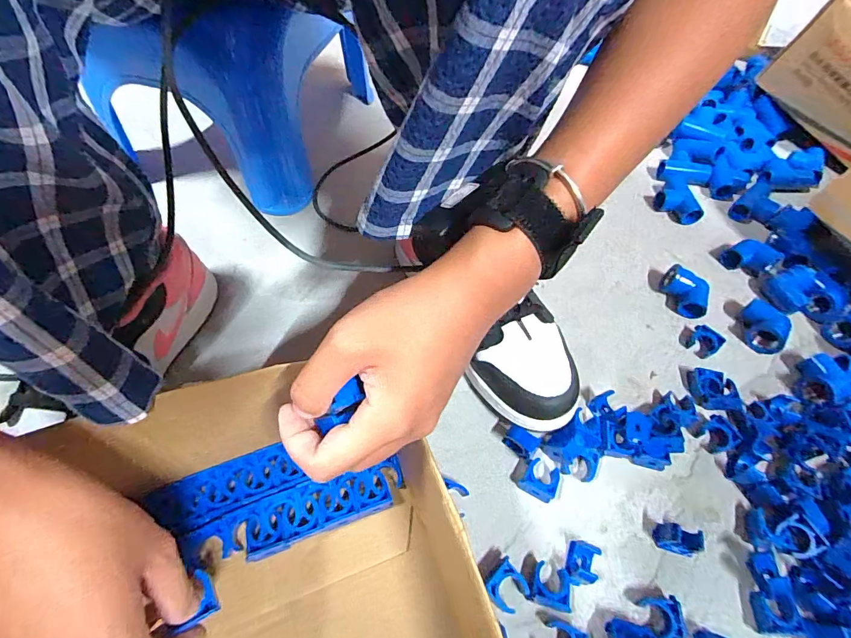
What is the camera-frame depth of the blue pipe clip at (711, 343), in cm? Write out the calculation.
Opposite edges: (704, 325), (704, 358)
Actual size across the view ~ 3.4 cm
Size in pixels = 358 - 325 = 33 px
Focal length ~ 410 px
Distance from the camera = focal length * actual size / size in pixels = 410 * 3.4 / 33 = 42.2 cm
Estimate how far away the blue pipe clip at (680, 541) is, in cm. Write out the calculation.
Opposite edges: (651, 530), (703, 547)
Actual size across the view ~ 4.2 cm
Size in pixels = sqrt((703 - 651)**2 + (547 - 530)**2) = 55 px
Distance from the camera = focal length * actual size / size in pixels = 410 * 4.2 / 55 = 31.3 cm
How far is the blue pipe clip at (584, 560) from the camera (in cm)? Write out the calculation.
Opposite edges: (580, 540), (580, 585)
Actual size across the view ~ 3.3 cm
Size in pixels = 585 - 540 = 45 px
Distance from the camera = focal length * actual size / size in pixels = 410 * 3.3 / 45 = 30.1 cm
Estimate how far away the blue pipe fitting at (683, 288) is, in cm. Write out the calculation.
Opposite edges: (659, 280), (707, 308)
Actual size across the view ~ 6.1 cm
Size in pixels = sqrt((707 - 659)**2 + (308 - 280)**2) = 56 px
Distance from the camera = focal length * actual size / size in pixels = 410 * 6.1 / 56 = 44.7 cm
